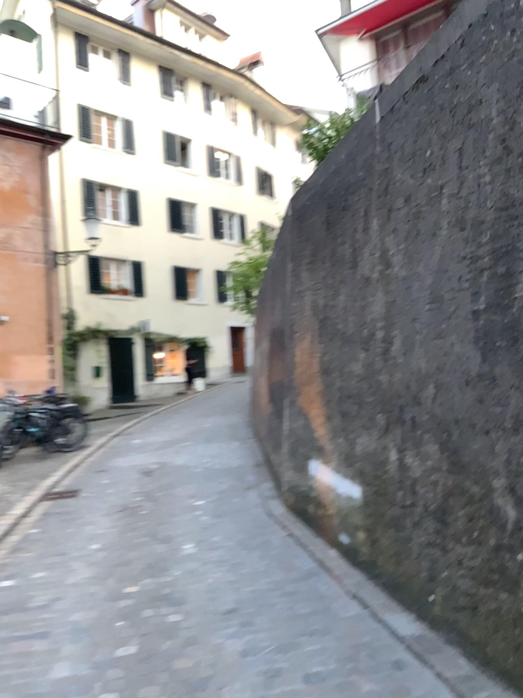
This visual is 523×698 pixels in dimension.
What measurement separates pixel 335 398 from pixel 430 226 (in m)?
1.51

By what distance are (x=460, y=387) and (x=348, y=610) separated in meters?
1.40

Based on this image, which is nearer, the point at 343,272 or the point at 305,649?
the point at 305,649

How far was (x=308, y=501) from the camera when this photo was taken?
4449 mm

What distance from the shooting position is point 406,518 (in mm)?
2990

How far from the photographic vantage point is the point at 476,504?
96.6 inches

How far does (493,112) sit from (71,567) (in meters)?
3.69

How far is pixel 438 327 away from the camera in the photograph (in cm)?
282

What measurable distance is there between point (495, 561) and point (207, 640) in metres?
1.44

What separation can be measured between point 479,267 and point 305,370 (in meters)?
2.22

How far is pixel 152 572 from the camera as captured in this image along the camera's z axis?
12.5ft

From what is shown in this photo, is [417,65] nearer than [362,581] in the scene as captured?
Yes

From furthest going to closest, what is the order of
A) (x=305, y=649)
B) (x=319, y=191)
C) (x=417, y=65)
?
1. (x=319, y=191)
2. (x=417, y=65)
3. (x=305, y=649)

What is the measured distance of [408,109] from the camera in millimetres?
3215

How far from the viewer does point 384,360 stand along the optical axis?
3.34 m

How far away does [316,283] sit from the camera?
4.44 m

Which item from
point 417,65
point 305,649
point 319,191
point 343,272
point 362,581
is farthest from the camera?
point 319,191

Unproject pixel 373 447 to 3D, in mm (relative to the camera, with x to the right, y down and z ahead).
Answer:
(659, 617, 3418)

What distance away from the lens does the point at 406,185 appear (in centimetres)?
320

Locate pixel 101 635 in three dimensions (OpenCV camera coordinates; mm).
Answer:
(-809, 1489, 2969)

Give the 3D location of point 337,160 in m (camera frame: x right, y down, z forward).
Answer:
(0.56, -1.30, 4.23)

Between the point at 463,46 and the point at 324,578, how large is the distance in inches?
119
